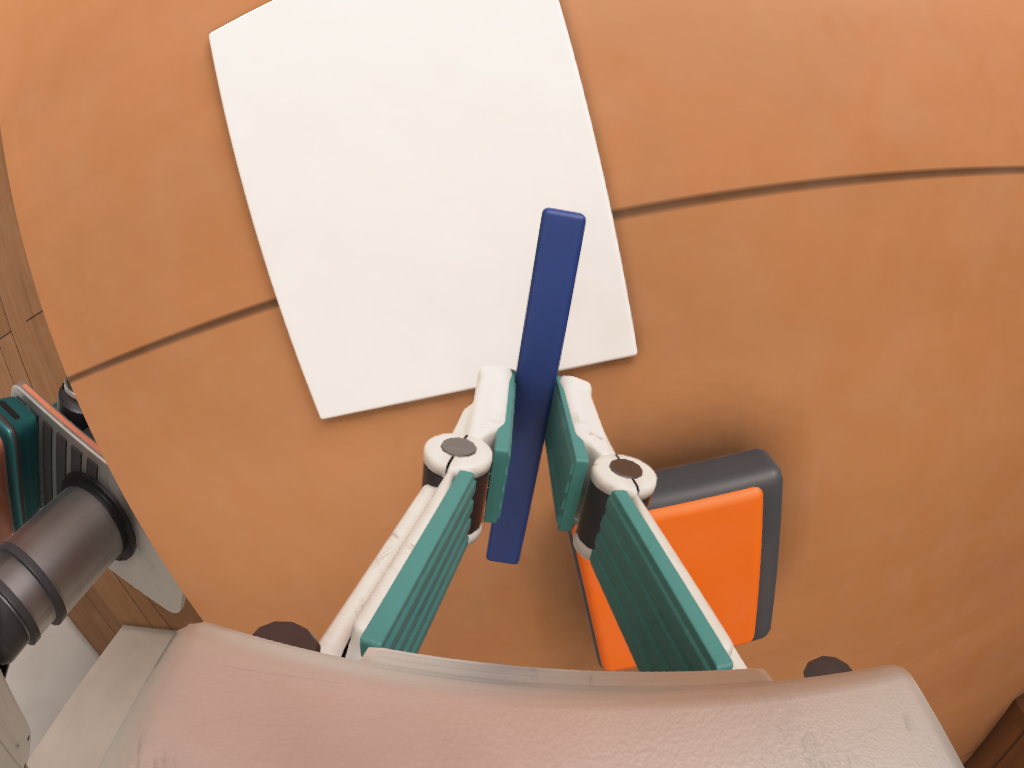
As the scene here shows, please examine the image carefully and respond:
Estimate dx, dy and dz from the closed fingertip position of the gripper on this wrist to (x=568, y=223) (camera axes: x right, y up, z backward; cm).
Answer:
(1.1, 6.3, 1.8)

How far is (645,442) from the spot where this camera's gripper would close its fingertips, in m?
0.115

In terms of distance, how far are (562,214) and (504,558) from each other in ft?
0.443

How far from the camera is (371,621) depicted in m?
0.073

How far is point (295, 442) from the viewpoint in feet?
0.915

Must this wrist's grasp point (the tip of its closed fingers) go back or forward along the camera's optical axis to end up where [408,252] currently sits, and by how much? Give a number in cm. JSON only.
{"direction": "forward", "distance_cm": 5.9}

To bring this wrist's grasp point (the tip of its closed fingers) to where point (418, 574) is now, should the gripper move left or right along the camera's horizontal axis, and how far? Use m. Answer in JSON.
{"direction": "left", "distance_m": 0.023}

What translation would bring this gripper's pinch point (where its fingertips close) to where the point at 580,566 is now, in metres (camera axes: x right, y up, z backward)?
(0.027, -0.077, -0.072)

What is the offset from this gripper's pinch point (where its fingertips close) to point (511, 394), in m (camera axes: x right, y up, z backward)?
(-0.007, 0.010, 0.010)

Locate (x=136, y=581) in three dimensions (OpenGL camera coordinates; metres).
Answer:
(-0.743, -0.391, -0.786)

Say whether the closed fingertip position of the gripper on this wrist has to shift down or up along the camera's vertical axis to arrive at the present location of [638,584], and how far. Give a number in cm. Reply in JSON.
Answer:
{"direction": "down", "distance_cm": 2.9}

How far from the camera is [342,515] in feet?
0.973

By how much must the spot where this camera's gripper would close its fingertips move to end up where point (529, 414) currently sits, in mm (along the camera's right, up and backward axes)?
(0, 3, -7)

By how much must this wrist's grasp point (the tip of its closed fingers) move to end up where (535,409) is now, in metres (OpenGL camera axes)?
(0.002, 0.004, -0.006)

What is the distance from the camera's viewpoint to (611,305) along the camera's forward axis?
23.6cm

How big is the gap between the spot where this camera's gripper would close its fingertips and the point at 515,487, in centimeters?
3.2

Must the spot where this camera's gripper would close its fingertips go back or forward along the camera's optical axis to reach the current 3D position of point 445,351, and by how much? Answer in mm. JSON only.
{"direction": "forward", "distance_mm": 77}

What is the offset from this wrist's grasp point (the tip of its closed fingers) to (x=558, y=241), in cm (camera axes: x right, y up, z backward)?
(0.8, 5.7, 1.5)
